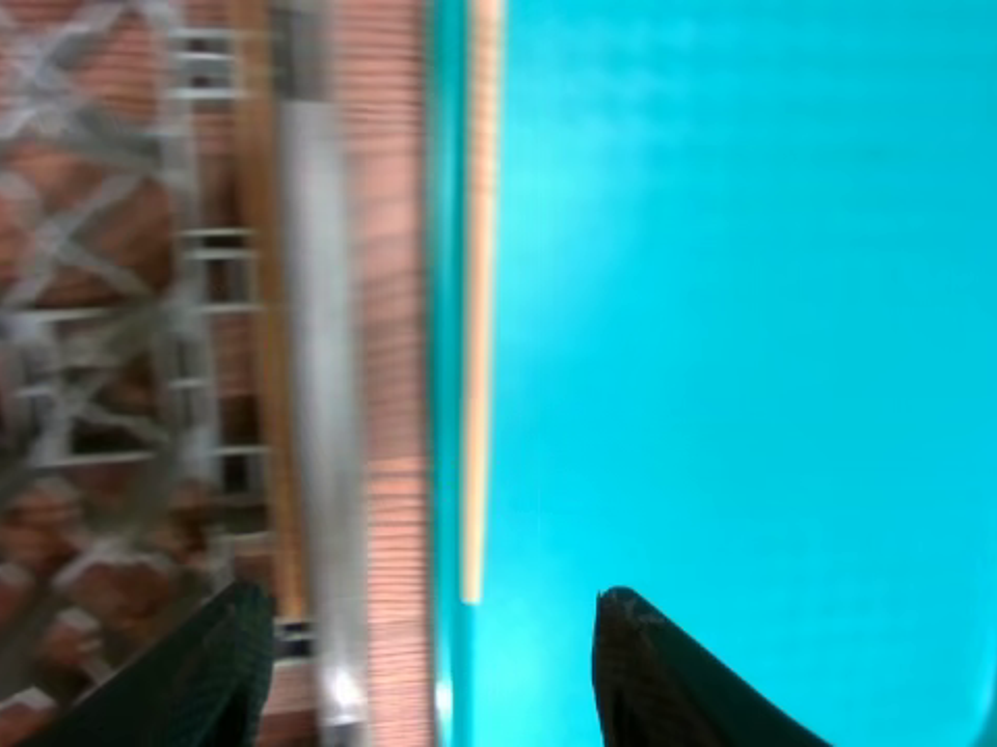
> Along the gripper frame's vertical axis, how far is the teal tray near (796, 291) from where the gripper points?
down 20 millimetres
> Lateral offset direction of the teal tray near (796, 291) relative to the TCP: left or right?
right
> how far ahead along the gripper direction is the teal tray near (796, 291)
about 198 millimetres
